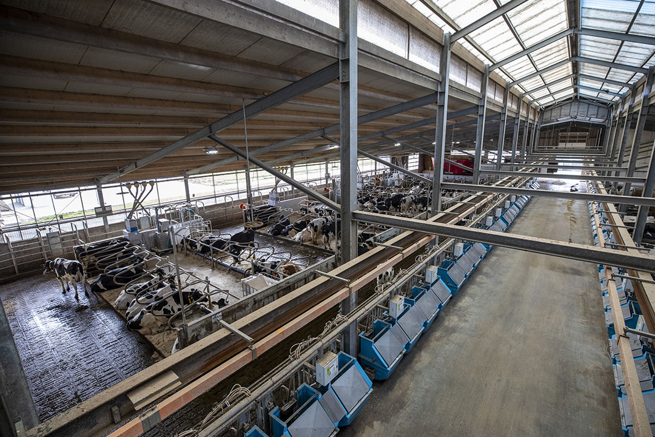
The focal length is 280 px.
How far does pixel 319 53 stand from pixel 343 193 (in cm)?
189

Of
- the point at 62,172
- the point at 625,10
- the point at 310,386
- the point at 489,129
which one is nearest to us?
the point at 310,386

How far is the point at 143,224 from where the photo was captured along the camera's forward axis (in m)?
11.1

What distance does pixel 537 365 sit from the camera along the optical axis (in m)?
5.02

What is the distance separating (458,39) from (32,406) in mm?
8556

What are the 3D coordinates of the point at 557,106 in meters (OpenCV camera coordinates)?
(19.35, -9.41, 23.83)

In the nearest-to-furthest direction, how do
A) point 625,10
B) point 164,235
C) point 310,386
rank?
point 310,386
point 625,10
point 164,235

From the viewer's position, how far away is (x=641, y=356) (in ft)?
14.8

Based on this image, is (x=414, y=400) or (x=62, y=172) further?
(x=62, y=172)

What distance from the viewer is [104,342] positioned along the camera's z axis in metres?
5.73

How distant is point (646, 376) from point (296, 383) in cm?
527

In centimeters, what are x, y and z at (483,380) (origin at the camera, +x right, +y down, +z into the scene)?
(259, 268, 470)

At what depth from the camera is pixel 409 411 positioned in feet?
13.7

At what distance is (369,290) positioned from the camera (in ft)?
23.9

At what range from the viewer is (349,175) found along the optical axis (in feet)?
13.4

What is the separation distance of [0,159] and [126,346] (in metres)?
4.92

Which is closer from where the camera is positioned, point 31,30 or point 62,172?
point 31,30

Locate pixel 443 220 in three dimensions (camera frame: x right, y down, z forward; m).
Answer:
(2.45, 0.03, 6.00)

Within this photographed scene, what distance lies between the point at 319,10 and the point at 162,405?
4452mm

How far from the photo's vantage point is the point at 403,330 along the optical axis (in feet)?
17.0

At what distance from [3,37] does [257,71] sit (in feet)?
8.32

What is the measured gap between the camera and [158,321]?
608 centimetres

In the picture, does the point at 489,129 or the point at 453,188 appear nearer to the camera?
the point at 453,188
